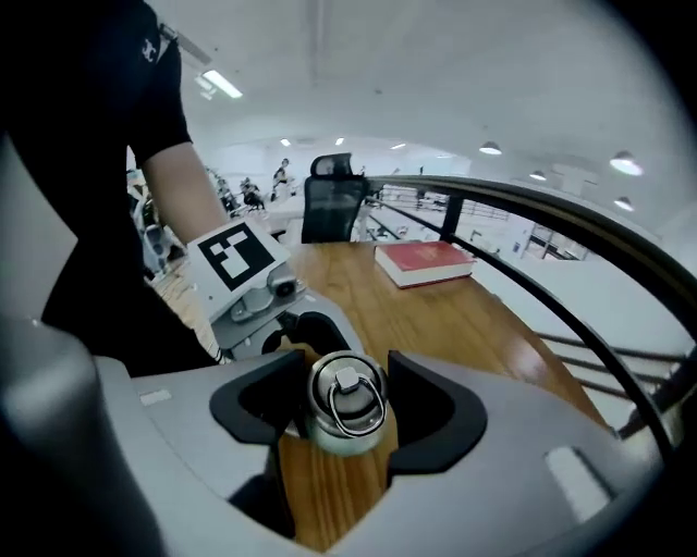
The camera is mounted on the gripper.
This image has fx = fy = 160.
the scale at (x=407, y=363) distance from lens (centimeters) ... Not visible
the surface at (x=404, y=323) camera distance (centimeters) ... 28.8
the steel lid at (x=345, y=398) distance to camera (centimeters) ... 8.2
